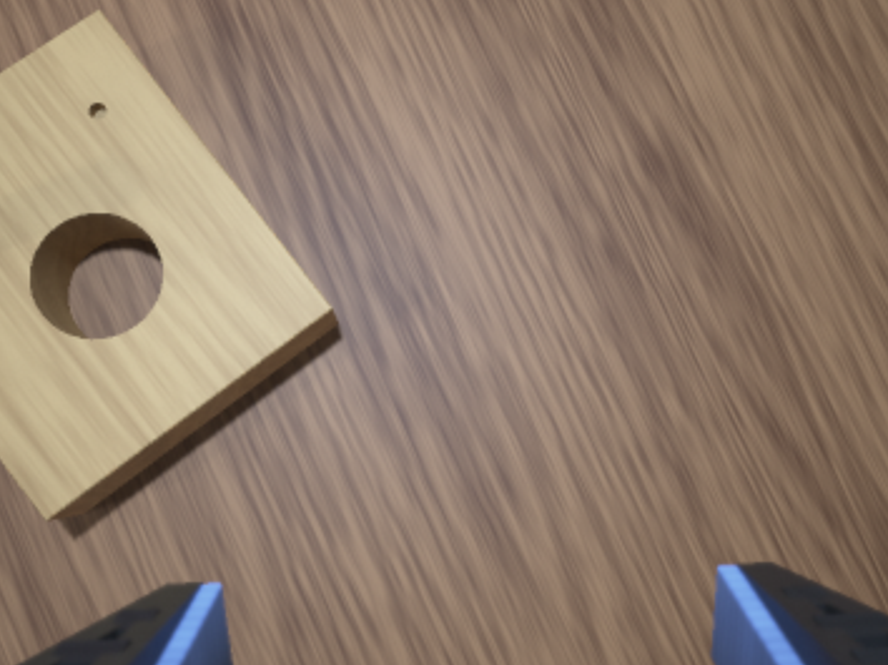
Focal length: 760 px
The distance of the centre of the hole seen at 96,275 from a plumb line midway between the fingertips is 13.5 centimeters.
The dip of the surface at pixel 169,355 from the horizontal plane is 0°.
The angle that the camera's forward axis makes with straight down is 10°.
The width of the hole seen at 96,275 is 4.3 centimeters.
